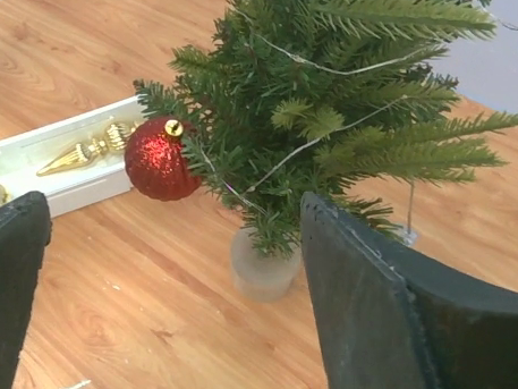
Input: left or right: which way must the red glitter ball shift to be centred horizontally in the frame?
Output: Right.
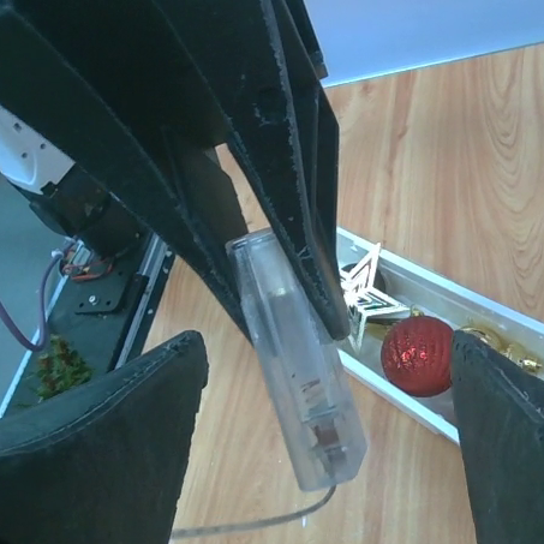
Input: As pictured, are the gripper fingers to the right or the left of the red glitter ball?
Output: Left.
